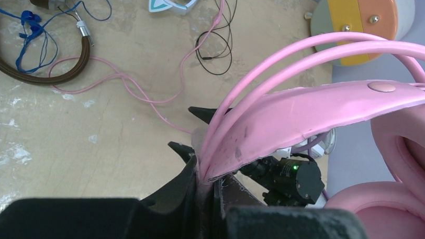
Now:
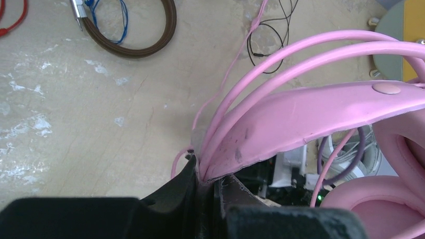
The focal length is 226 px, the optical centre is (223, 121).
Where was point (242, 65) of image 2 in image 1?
[196, 72]
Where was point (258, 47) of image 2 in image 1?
[209, 54]
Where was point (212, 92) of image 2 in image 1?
[173, 100]
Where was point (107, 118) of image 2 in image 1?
[81, 138]
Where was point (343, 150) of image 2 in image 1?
hidden
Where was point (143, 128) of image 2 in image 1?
[115, 141]
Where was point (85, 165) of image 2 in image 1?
[68, 183]
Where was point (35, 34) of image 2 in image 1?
[2, 75]
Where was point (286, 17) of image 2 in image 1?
[228, 24]
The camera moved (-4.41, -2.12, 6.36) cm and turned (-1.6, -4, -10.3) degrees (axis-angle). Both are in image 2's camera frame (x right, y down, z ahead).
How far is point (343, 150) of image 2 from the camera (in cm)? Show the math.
Match in image 1: hidden, so can't triangulate
Depth ~ 60.4 cm
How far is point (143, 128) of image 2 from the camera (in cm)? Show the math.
Match in image 1: (115, 141)
Lens distortion: small
Corrected for the turn = (115, 141) rotated by (1.6, 4, 10.3) degrees = (133, 117)
Disparity in y = 117 - 128 = -11 px
Pixels from centre = 117 - 121 = -4 px
Depth = (focal length * move down - pixels from centre * move ahead) / disparity = (226 * (-2.12) - (-4) * 6.36) / (-11) = (-479.12 - (-25.44)) / (-11) = -453.68 / (-11) = 41.2 cm
